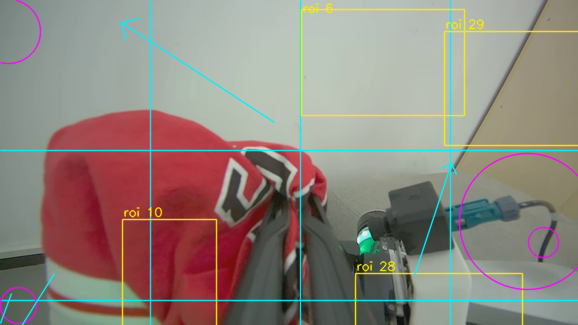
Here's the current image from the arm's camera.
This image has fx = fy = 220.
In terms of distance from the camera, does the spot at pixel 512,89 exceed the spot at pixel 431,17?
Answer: Yep
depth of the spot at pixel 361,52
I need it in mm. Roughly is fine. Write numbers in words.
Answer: Seven hundred thirty-seven millimetres
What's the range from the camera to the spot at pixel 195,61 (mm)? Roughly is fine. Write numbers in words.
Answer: Five hundred twenty-three millimetres
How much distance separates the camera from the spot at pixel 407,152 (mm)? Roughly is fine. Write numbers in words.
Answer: One thousand one hundred seventy-nine millimetres
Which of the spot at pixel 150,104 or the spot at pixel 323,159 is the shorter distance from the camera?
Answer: The spot at pixel 150,104
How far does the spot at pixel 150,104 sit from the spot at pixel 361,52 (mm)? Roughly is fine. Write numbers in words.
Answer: Six hundred sixty-seven millimetres
